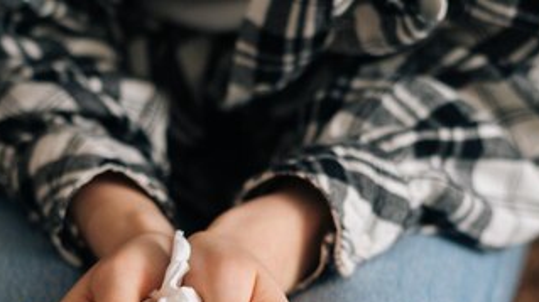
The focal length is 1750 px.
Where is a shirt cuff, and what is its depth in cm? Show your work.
Position in the image: (73, 177)
Edge pixels: (27, 203), (161, 167)
Size in the image = sqrt((161 - 27)**2 + (203 - 167)**2) = 139 px
Physical size ~ 6.6 cm
Depth = focal length * physical size / size in the image = 1750 * 6.6 / 139 = 83.1 cm
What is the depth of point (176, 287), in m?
0.75
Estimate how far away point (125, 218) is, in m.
0.82
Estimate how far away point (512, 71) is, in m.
0.86
